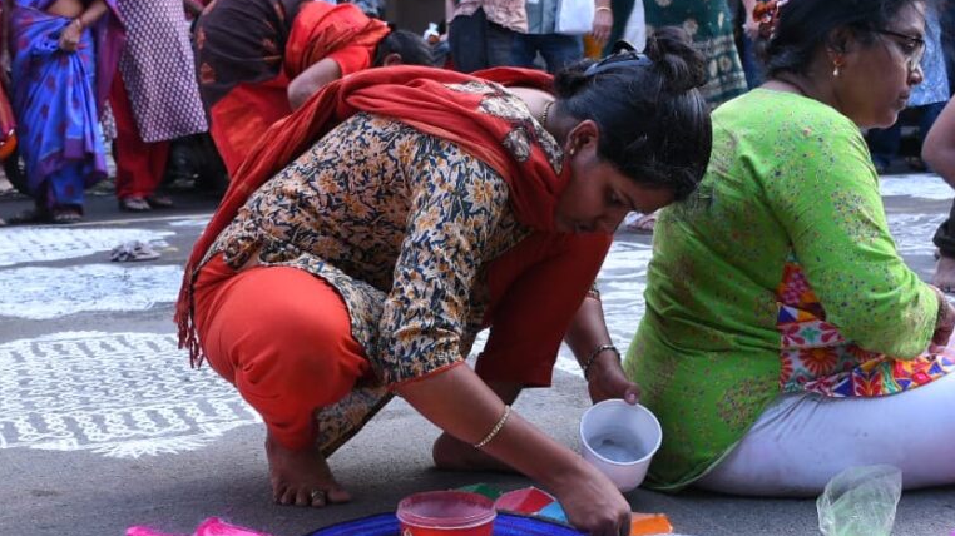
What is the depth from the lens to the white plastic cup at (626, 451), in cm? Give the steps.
Edge pixels: (622, 399), (622, 492)
True size across the view: about 16.9 cm
Apparent size = 492 - 399 = 93 px
Focal length: about 1290 px
Distance from the camera = focal length * true size / apparent size = 1290 * 16.9 / 93 = 234.4 cm
